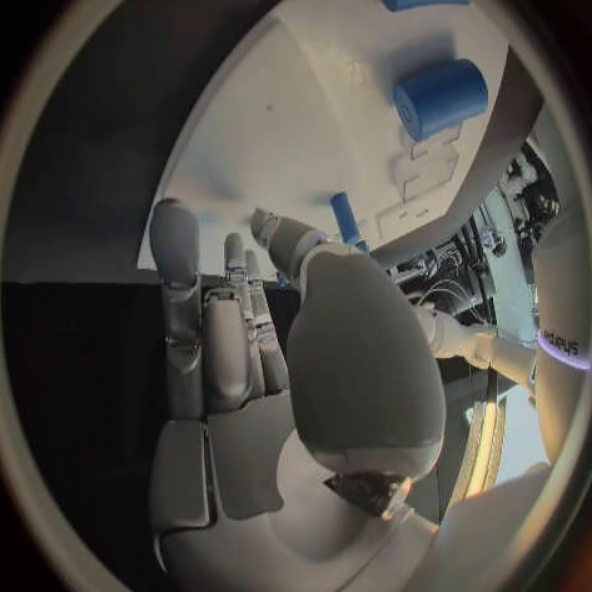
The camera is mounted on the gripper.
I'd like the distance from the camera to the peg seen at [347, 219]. 0.136 metres.
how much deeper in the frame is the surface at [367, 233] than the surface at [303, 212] 0.090 metres.
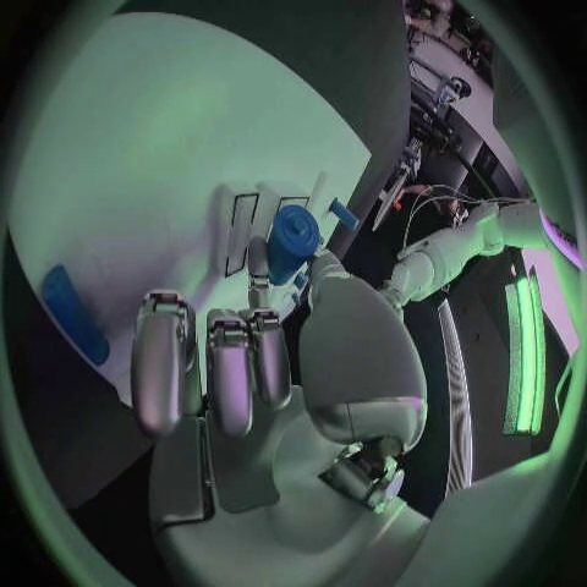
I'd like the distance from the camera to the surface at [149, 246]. 0.069 metres.
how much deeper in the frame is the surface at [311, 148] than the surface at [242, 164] 0.035 metres.
